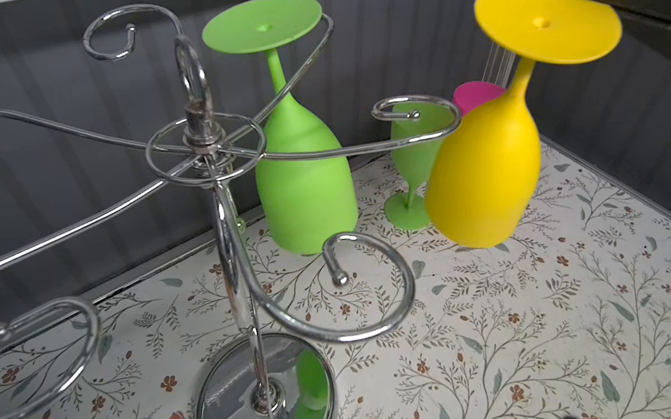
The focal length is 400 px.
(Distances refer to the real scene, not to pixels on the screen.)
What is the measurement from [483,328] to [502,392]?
7.4cm

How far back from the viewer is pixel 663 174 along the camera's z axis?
0.66 metres

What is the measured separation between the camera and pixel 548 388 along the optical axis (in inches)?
17.06

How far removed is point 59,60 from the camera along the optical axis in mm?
390

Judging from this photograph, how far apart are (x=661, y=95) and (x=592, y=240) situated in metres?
0.26

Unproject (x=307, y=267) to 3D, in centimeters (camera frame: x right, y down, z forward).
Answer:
(-3.7, 7.4, 54.7)

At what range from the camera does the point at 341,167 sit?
310mm

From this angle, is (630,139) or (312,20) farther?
(630,139)

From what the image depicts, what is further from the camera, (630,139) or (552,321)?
(630,139)

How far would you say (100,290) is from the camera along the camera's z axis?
1.736 feet

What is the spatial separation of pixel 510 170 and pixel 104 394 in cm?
45.8

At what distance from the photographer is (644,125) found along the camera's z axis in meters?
0.65

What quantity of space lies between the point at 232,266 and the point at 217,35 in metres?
0.14

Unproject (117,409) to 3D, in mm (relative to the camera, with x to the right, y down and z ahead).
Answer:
(-229, 197, 428)

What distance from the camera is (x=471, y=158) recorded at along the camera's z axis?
0.23m

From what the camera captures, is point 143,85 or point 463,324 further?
point 463,324

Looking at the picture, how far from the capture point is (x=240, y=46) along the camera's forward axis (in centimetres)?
24.2

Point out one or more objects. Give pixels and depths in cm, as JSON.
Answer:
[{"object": "single rack", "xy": [229, 412], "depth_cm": 40.8}]
